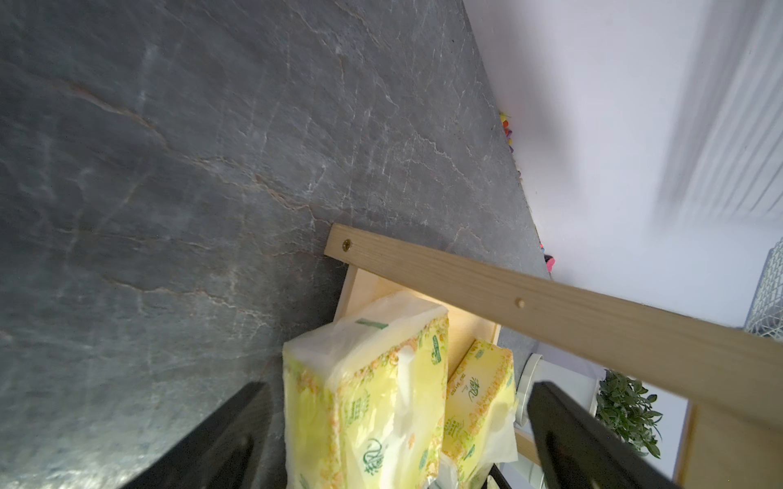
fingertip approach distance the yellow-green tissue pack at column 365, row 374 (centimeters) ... 2.0
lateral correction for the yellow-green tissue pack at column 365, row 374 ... left
